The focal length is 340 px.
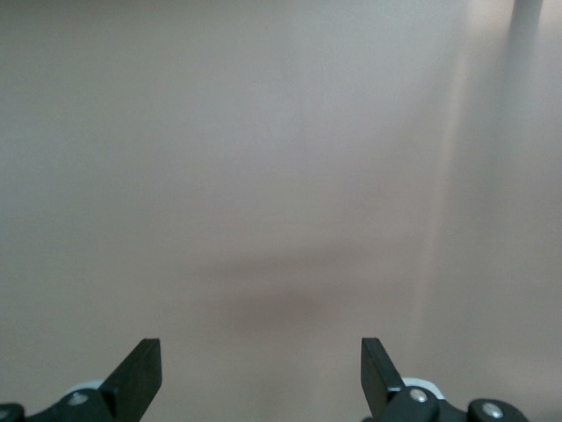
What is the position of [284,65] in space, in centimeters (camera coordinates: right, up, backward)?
(0.1, 25.2, -57.3)

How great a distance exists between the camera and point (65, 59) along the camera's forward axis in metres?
0.578

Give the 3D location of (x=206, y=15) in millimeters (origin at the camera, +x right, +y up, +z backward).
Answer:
(-129, 333, -565)

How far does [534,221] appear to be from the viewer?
599mm

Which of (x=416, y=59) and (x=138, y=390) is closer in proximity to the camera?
(x=138, y=390)

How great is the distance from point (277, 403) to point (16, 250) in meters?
0.567

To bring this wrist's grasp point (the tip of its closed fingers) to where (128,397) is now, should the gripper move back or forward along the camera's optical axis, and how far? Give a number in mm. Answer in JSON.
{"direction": "back", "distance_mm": 44}

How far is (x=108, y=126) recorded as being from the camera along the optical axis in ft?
1.938

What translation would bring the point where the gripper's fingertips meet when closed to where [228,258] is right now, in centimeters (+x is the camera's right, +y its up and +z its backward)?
(-8.9, -1.8, -45.5)

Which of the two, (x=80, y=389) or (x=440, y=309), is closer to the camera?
(x=80, y=389)

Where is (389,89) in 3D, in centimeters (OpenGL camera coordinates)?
(17.9, 21.3, -57.4)

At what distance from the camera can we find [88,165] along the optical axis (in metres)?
0.601

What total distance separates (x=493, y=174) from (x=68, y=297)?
80.4cm

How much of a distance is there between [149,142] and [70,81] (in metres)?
0.170

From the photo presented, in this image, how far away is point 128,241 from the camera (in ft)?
2.029

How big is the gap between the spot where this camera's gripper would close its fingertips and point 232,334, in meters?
0.507

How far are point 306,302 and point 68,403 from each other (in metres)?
0.546

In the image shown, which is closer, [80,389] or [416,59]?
[80,389]

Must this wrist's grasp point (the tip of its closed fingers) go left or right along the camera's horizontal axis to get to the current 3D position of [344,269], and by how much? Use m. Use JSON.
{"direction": "right", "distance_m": 0.121}

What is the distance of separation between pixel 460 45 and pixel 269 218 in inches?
17.10

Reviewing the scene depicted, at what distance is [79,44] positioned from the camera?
0.574 meters

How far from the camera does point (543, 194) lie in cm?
59.3

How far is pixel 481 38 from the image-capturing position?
22.07 inches

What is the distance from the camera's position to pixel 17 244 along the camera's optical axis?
62.3cm

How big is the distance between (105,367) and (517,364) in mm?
782
